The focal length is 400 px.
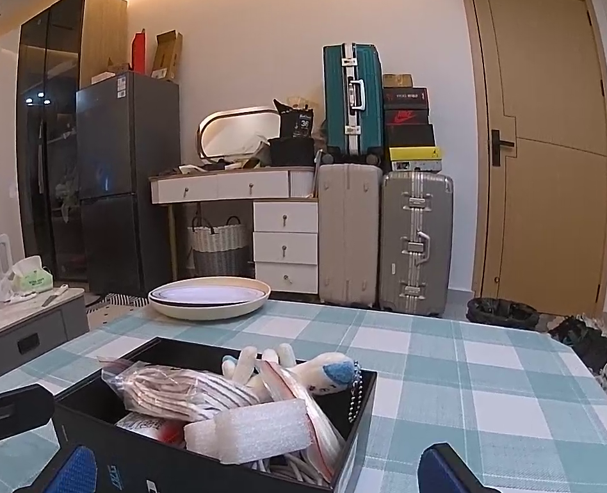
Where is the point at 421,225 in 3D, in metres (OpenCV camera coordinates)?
(0.549, -0.116, 1.787)

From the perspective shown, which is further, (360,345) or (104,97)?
(104,97)

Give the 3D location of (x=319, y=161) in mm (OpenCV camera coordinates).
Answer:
(84, -432, 1967)

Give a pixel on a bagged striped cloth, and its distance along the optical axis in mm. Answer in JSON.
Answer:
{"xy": [187, 390], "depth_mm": 198}

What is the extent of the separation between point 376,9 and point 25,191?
112.26 inches

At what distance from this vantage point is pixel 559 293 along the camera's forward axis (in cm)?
206.8

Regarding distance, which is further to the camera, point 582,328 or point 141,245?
point 141,245

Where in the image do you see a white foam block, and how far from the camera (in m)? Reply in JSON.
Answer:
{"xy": [251, 429], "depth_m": 0.140}

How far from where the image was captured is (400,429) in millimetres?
294

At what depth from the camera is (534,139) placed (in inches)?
78.80

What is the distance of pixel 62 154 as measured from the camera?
7.882ft

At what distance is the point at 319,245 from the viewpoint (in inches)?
77.79

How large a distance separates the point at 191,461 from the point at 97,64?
2953 millimetres

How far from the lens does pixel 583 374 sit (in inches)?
15.40

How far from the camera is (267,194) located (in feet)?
6.60

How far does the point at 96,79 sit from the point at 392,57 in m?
1.86

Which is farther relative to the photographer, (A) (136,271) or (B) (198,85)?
(B) (198,85)

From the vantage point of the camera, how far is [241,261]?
220.8 centimetres

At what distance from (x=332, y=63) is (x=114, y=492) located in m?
2.01
